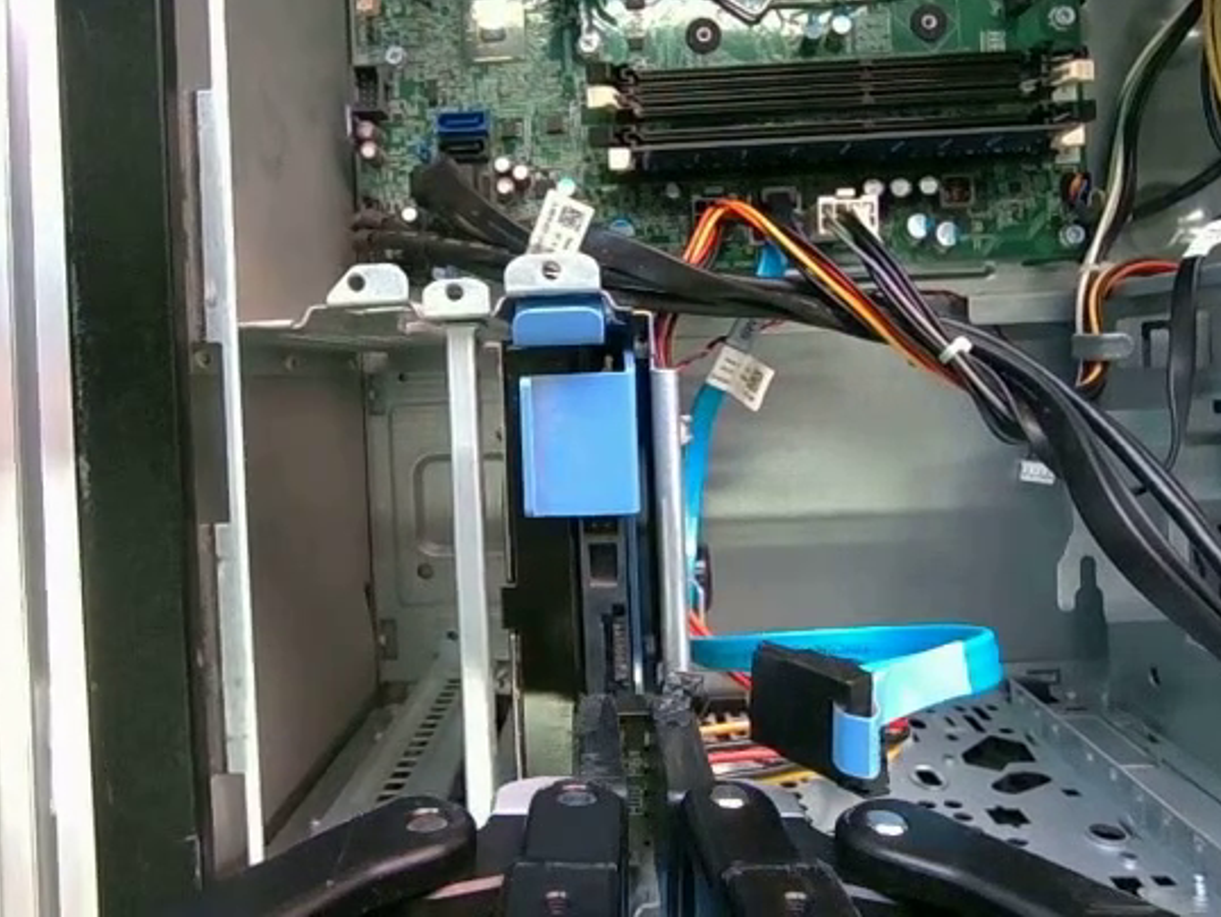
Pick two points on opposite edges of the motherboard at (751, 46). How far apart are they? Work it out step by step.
True size ≈ 24.4 cm
Edges: (352, 46), (1083, 46)
Size in pixels = 1083 − 352 = 731 px
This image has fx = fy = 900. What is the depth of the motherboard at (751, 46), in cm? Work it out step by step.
Distance from the camera = focal length × true size ÷ size in pixels = 900 × 24.4 ÷ 731 = 30.0 cm
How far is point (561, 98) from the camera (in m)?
0.304
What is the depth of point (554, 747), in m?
0.170
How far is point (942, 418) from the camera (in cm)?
31.6
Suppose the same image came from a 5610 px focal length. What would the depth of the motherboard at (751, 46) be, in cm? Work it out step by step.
Distance from the camera = focal length × true size ÷ size in pixels = 5610 × 24.4 ÷ 731 = 187.3 cm
